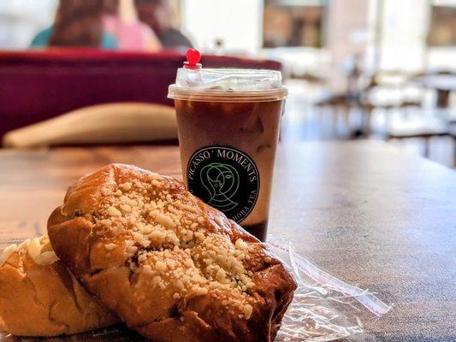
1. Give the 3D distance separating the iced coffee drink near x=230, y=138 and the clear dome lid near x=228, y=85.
4.4 centimetres
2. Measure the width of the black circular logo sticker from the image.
6.6 centimetres
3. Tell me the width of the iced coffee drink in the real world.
8.1 centimetres
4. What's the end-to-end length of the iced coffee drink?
13.2 centimetres
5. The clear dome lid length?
9.5 centimetres
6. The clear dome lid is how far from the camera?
70.4 centimetres
